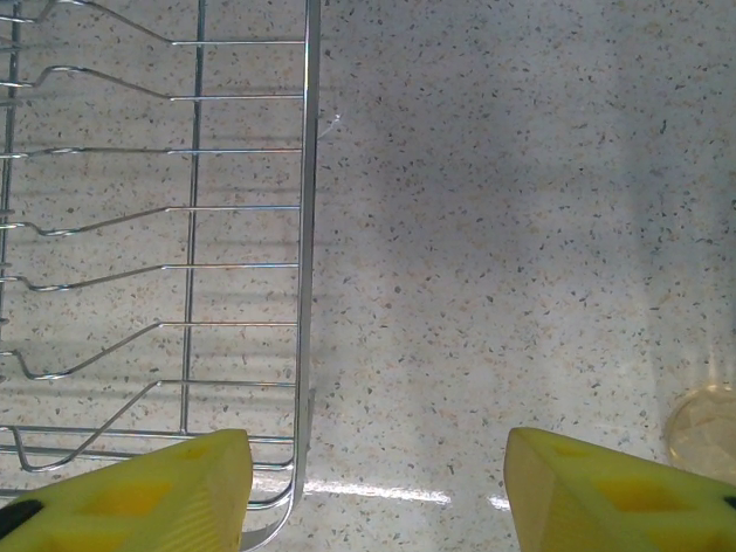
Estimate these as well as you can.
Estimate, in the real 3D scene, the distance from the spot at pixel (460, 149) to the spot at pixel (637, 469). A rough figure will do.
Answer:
~212mm
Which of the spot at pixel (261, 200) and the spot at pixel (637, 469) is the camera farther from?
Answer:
the spot at pixel (261, 200)
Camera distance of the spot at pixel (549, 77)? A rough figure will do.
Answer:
~255mm
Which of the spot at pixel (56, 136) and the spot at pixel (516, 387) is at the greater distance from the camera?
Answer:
the spot at pixel (56, 136)
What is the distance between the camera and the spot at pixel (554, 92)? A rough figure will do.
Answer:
~254mm
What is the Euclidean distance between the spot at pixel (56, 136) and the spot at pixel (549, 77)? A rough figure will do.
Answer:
~295mm
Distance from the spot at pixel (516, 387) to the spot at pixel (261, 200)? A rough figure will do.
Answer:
~177mm
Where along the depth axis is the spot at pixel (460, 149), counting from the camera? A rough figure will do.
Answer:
~257mm
